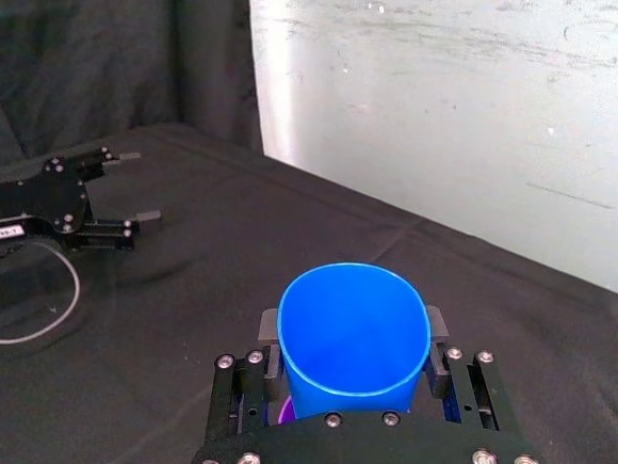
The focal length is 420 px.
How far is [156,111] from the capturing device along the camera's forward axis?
818 millimetres

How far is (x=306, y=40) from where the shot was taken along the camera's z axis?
867 millimetres

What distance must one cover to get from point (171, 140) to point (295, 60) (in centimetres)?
34.3

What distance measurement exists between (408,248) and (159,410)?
11.04 inches

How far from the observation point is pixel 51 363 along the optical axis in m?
0.338

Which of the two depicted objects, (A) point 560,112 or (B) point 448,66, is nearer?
(A) point 560,112

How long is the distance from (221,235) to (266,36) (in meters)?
0.639

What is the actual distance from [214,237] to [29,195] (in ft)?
0.612

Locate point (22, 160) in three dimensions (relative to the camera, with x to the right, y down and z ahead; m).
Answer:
(-0.467, -0.116, 0.701)

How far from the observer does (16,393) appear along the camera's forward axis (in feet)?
1.037

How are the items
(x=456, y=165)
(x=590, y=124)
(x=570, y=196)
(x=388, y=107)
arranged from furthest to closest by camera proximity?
(x=388, y=107)
(x=456, y=165)
(x=570, y=196)
(x=590, y=124)

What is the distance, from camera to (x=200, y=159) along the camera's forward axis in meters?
0.665

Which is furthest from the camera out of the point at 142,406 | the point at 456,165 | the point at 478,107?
the point at 456,165

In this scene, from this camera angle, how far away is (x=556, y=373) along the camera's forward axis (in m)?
0.301

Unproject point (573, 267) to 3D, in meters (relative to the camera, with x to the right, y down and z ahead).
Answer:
(0.421, 0.056, 0.647)

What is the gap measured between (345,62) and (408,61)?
14.5 centimetres

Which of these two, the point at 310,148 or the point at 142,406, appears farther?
the point at 310,148

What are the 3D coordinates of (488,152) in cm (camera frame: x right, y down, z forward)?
(29.2, -13.0, 67.4)

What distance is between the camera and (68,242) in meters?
0.330

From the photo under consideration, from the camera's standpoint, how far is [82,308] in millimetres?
390

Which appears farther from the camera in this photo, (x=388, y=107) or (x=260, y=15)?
(x=260, y=15)

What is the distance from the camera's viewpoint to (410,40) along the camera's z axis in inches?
27.42

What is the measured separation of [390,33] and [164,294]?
581 millimetres
